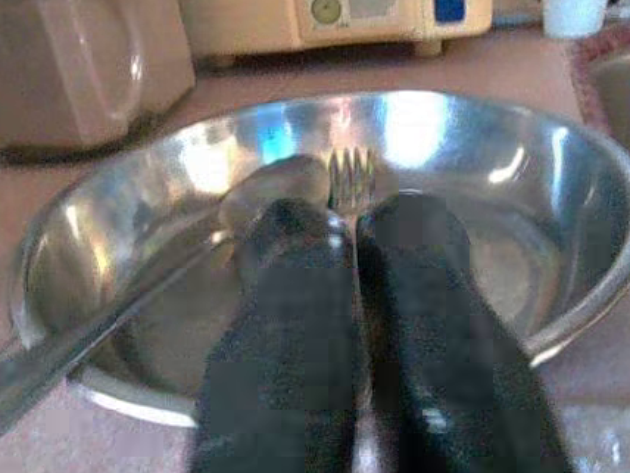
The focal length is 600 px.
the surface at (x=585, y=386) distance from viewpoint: 14.4cm
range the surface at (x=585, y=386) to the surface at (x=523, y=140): 9.4cm
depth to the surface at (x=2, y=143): 31.3cm
